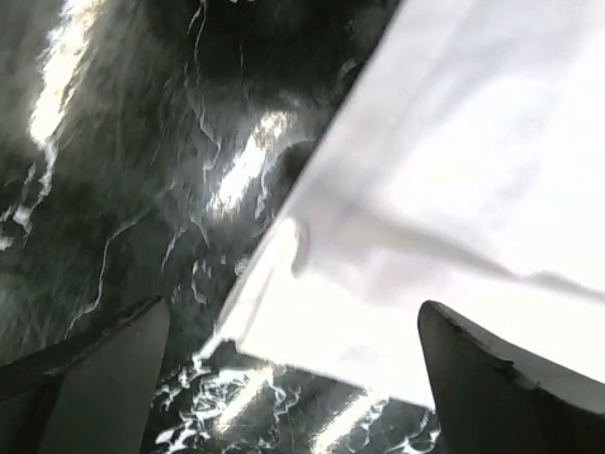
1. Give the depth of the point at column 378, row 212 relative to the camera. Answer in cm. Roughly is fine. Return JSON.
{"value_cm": 20}
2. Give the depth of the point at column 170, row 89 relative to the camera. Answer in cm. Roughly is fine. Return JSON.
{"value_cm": 16}
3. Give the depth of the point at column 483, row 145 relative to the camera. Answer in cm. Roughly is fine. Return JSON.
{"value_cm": 19}
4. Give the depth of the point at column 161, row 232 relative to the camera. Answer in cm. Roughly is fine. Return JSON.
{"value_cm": 20}
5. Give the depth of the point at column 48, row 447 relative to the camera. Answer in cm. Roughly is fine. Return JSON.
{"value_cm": 8}
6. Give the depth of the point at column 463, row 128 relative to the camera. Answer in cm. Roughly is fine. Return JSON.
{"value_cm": 18}
